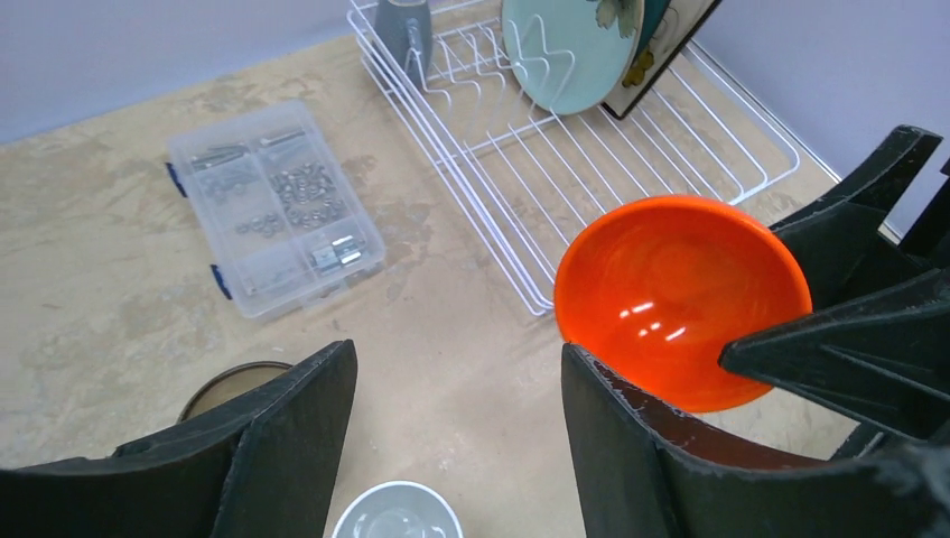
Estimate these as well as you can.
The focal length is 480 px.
What lateral offset separates the dish rack at pixel <539, 168> from the gripper's fingertips? Roughly is fine. Answer in a sentence.
=> The arm's lateral step to align the jaws with the dish rack at pixel <539, 168> is 74 mm right.
Is the gripper going to be short of the dish rack at pixel <539, 168> even after moving 500 mm in the direction it points? Write 1 for yes and 0 for no.
=> 0
